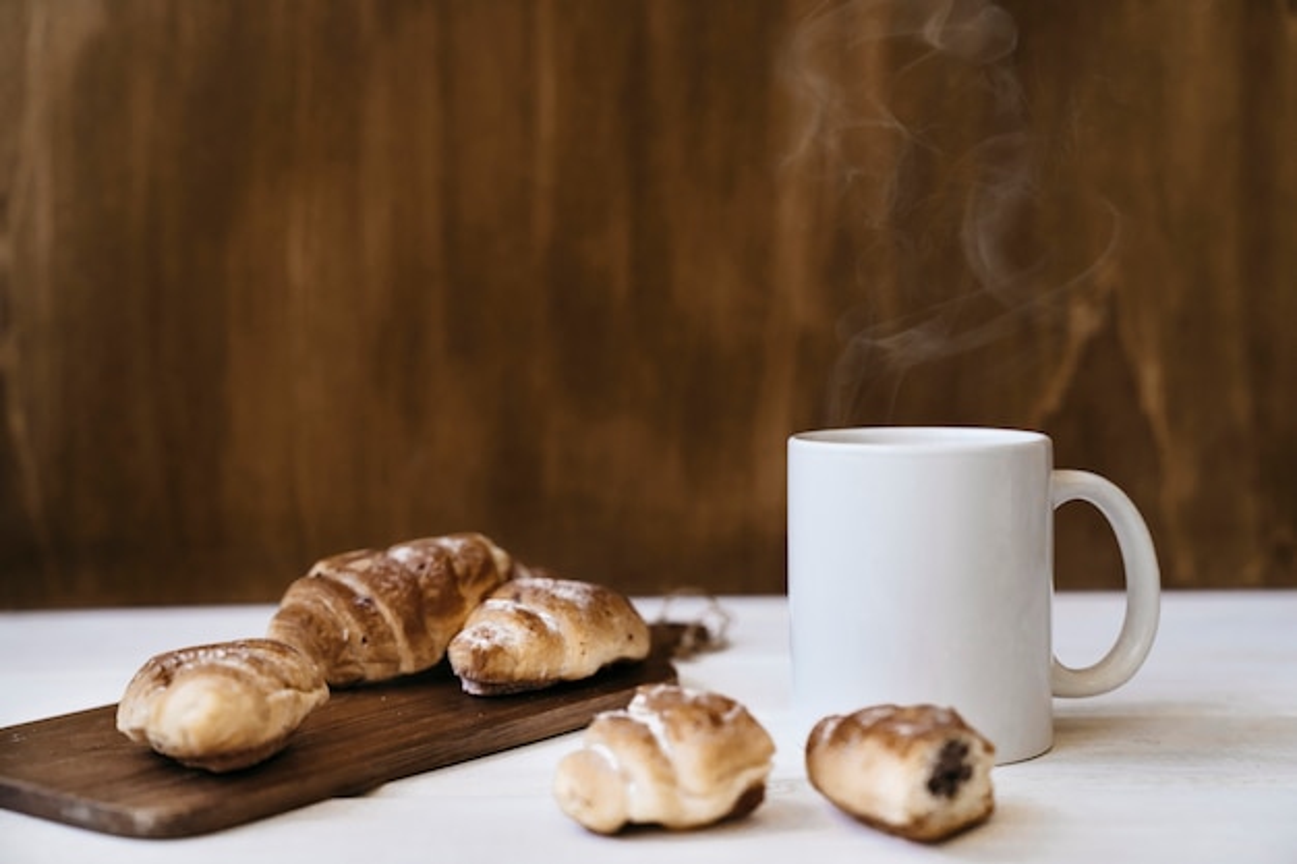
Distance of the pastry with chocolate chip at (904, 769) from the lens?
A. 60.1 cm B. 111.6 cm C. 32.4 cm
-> A. 60.1 cm
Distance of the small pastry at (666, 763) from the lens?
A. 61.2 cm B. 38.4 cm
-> A. 61.2 cm
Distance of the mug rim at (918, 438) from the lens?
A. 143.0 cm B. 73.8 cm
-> B. 73.8 cm
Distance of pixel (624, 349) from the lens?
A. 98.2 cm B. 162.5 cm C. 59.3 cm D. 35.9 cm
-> A. 98.2 cm
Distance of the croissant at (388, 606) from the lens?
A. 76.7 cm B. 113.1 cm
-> A. 76.7 cm
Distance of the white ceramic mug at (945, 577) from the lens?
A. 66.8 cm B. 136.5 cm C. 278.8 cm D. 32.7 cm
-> A. 66.8 cm
